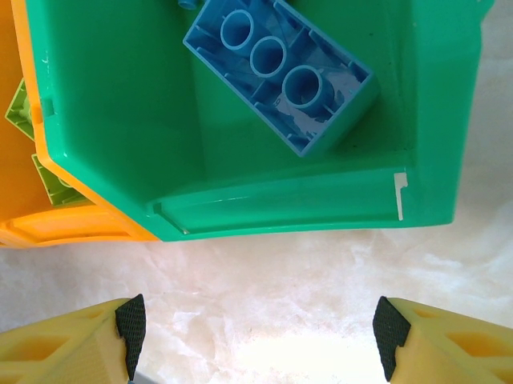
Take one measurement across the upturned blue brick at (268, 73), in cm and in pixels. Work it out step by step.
Actual span: about 3.1 cm
Edge pixels: (243, 100), (314, 26)
Span in pixels = sqrt((314 - 243)^2 + (100 - 26)^2) = 103 px
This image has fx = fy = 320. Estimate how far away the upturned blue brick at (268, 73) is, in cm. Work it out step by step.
Distance = focal length * actual span / span in pixels = 320 * 3.1 / 103 = 9.6 cm
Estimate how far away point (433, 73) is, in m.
0.06
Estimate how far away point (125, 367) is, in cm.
8.3
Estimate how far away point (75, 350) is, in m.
0.06
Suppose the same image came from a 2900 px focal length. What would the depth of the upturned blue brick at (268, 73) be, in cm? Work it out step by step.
Distance = focal length * actual span / span in pixels = 2900 * 3.1 / 103 = 87.3 cm
